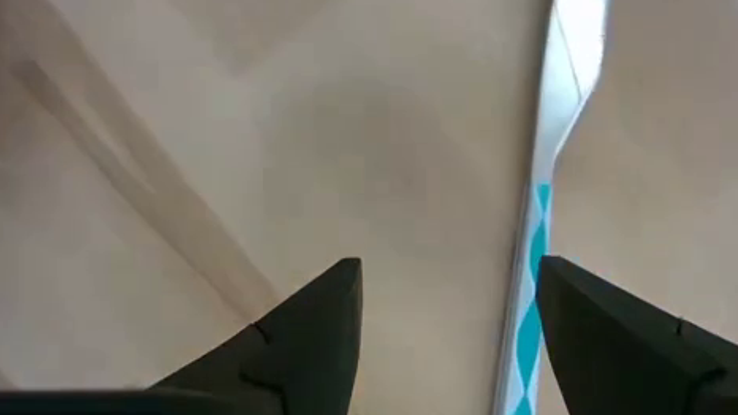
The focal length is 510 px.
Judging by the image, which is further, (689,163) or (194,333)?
(194,333)

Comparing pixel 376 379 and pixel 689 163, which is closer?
pixel 689 163

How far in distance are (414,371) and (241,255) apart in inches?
2.81

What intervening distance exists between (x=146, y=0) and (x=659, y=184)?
0.165m

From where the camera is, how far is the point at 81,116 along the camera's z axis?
16.5cm

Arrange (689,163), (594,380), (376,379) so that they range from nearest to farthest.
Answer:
1. (594,380)
2. (689,163)
3. (376,379)

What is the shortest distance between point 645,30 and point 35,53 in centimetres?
18.1

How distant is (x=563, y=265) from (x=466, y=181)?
0.067 m

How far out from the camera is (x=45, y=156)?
6.67 inches

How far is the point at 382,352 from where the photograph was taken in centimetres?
18.0

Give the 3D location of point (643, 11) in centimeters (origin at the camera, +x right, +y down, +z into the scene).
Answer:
(8.0, -5.7, 14.2)

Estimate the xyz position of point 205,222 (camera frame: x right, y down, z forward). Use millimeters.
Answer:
(-52, 5, 171)

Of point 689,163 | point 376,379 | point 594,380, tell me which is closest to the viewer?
point 594,380

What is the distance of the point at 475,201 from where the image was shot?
162 millimetres

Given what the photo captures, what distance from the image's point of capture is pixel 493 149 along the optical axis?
0.514ft

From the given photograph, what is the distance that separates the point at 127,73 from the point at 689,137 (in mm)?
173

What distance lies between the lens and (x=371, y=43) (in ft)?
0.496

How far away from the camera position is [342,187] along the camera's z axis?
0.164 metres

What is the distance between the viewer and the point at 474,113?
0.506ft

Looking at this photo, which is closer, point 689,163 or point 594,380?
point 594,380

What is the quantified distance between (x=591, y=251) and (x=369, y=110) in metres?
0.085

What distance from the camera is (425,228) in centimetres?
16.6

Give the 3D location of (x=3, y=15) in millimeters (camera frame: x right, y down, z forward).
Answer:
(-107, -57, 158)
